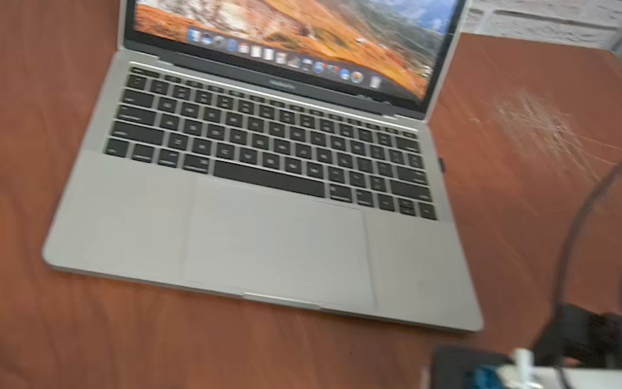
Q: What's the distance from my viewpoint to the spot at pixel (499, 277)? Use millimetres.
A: about 369 millimetres
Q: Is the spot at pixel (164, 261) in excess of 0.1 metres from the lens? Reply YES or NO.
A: YES
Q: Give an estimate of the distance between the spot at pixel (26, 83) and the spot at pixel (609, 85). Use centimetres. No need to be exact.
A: about 72 centimetres
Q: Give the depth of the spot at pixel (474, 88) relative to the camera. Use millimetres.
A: about 547 millimetres
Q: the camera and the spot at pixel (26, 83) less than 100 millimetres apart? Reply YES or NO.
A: NO
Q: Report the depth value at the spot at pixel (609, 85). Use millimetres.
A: about 670 millimetres
